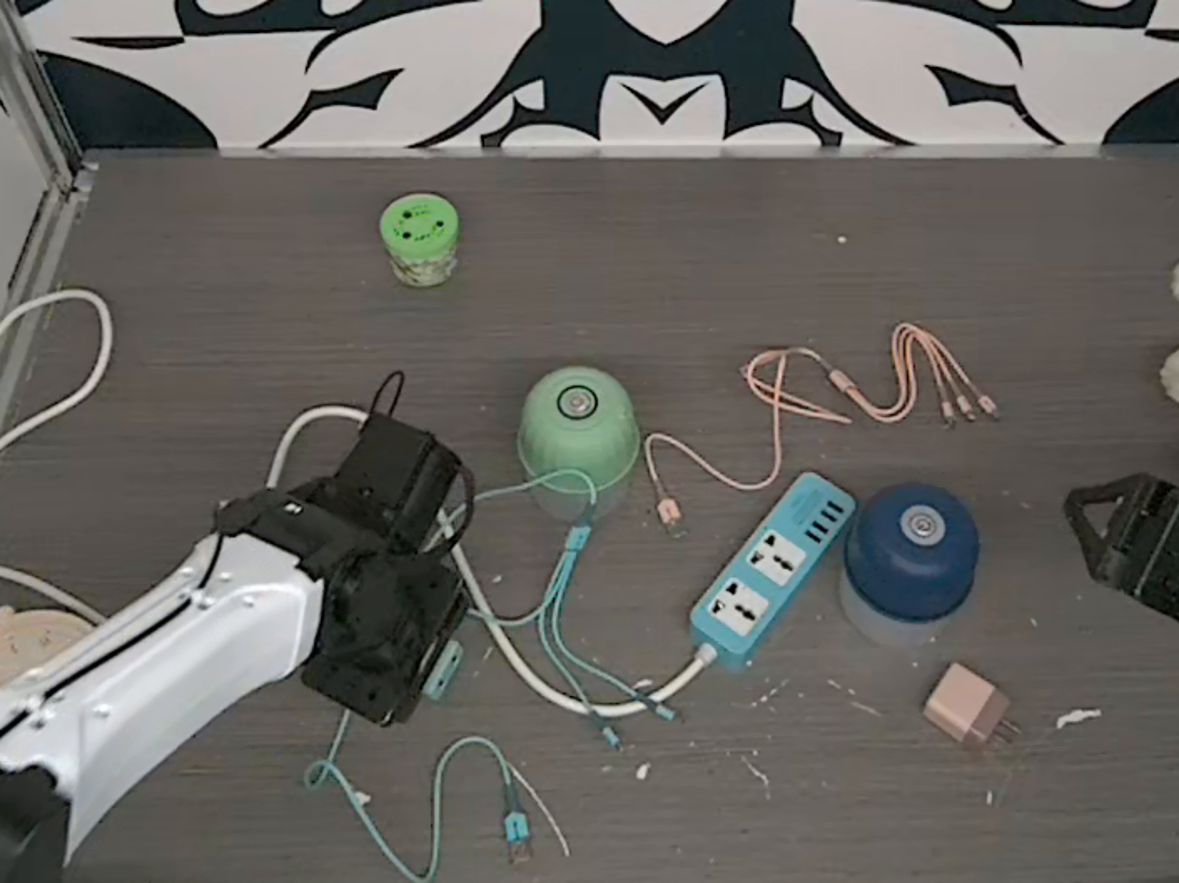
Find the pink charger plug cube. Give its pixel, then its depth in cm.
(966, 705), 86.5 cm
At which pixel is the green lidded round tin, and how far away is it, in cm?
(421, 234), 109.9 cm
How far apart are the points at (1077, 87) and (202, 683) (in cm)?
99.3
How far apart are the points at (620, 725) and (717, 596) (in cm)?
11.3
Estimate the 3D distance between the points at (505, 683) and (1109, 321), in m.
0.595
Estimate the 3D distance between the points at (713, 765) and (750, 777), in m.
0.026
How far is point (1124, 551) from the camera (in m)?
0.694
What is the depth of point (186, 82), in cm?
119.0
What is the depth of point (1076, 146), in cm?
127.1
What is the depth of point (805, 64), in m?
1.191
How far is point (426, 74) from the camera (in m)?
1.195
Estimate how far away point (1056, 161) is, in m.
1.240
